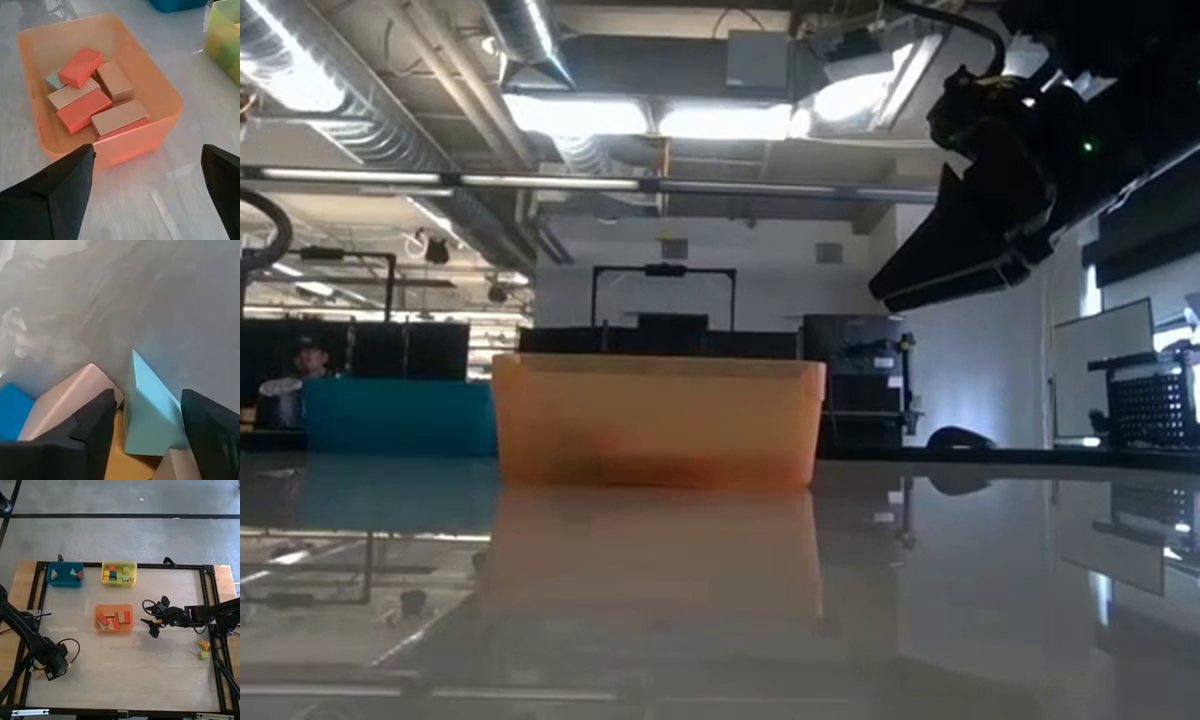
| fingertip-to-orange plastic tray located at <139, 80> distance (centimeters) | 17 |
